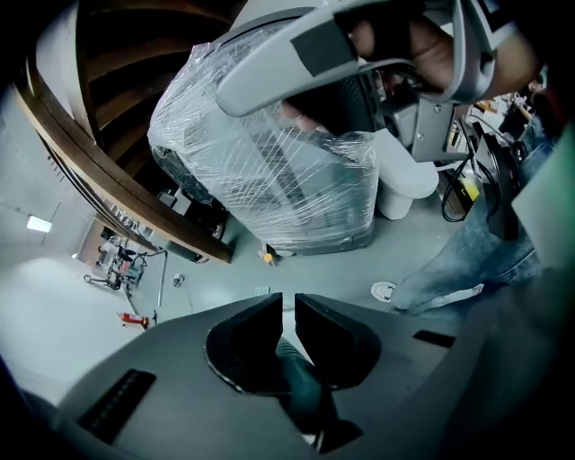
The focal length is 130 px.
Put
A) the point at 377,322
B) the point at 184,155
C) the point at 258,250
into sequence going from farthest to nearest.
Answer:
the point at 258,250
the point at 184,155
the point at 377,322

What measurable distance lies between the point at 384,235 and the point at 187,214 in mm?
1820

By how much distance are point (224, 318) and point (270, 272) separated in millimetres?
1136

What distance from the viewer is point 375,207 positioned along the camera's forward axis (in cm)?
105.2

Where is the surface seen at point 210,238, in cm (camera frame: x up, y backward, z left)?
(-8.0, -113.9, 69.9)

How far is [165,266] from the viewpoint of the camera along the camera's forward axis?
1.863 metres

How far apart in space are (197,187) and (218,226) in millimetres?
1050

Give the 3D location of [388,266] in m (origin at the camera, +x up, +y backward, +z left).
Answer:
(-0.262, -0.826, -0.721)

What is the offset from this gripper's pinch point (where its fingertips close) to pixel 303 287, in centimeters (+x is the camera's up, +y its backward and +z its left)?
(-38.7, -88.5, -11.1)

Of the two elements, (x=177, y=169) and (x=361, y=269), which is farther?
(x=361, y=269)

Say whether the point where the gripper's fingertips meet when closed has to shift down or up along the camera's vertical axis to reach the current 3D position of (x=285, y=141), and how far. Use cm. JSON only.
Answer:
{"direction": "up", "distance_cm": 30.1}

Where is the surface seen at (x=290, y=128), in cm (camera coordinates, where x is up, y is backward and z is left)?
(26.9, -31.3, -0.8)

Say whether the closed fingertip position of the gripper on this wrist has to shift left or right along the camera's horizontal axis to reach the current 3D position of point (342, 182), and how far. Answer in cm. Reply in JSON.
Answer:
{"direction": "right", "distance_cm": 19.2}

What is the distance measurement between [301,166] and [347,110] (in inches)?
12.79

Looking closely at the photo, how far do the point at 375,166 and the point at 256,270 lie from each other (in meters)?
1.164

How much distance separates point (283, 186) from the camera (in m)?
0.477

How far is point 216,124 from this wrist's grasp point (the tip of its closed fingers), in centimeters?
42.4

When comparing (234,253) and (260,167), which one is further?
(234,253)

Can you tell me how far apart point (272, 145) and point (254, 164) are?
0.090 m

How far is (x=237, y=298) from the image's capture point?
1.143 m

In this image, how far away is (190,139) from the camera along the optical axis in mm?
302

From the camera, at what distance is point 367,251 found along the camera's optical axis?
0.934m

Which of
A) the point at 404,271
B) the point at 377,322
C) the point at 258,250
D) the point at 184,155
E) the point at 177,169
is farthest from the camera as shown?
the point at 258,250

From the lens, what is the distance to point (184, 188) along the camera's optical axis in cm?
55.8

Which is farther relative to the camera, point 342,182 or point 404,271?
point 404,271

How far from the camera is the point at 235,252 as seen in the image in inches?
54.70

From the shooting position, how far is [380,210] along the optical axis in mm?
1009
